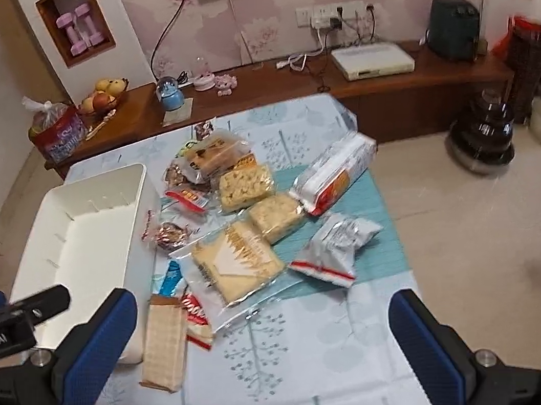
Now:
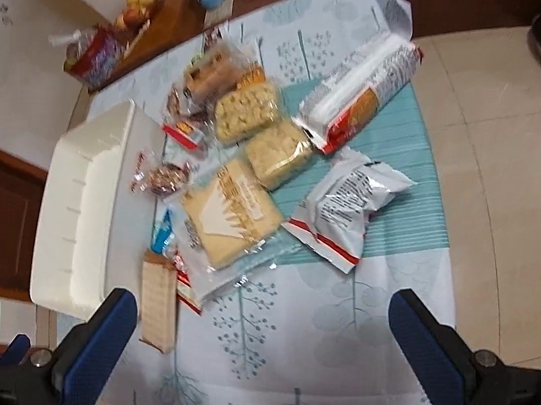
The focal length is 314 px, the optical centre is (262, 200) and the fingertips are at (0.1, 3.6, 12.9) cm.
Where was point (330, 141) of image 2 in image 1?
[318, 206]
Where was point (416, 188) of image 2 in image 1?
[381, 236]
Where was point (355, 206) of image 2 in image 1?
[347, 243]
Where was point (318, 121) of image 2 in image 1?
[310, 192]
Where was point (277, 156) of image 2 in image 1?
[278, 217]
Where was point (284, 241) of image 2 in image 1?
[287, 280]
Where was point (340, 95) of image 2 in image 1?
[324, 174]
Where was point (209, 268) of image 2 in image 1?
[221, 306]
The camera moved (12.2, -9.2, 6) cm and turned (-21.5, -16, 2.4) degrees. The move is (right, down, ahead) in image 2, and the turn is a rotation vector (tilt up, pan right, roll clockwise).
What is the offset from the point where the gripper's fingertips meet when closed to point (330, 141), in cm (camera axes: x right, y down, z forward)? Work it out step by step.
In image 1: (318, 206)
Lens distortion: small
Corrected for the turn = (318, 206) rotated by (21.5, 16, -2.4) degrees = (423, 72)
Shift in x = 423 - 330 = 93 px
Pixels from centre = 423 - 262 = 161 px
Depth = (focal length × move right - pixels from centre × move ahead) / shift = (314 × 12.2 - 161 × 6) / 93 = (3830.8 - 966) / 93 = 2864.8 / 93 = 30.8 cm
Right of the camera ≈ 6.9 cm
Down from the camera ≈ -6.0 cm
Offset = (right, down, depth) - fingertips = (6.9, -6.0, 30.8) - (0.1, 3.6, 12.9) = (6.8, -9.6, 17.9) cm
Between the fingers? no
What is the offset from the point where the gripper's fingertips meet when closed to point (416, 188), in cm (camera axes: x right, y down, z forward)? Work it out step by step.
In image 1: (381, 236)
Lens distortion: large, but it mostly cancels out here
Corrected for the turn = (381, 236) rotated by (21.5, 16, -2.4) degrees = (503, 103)
Shift in x = 503 - 416 = 87 px
Pixels from centre = 503 - 262 = 241 px
Depth = (focal length × move right - pixels from centre × move ahead) / shift = (314 × 12.2 - 241 × 6) / 87 = (3830.8 - 1446) / 87 = 2384.8 / 87 = 27.4 cm
Right of the camera ≈ 14.7 cm
Down from the camera ≈ -1.1 cm
Offset = (right, down, depth) - fingertips = (14.7, -1.1, 27.4) - (0.1, 3.6, 12.9) = (14.6, -4.7, 14.5) cm
Between the fingers? no
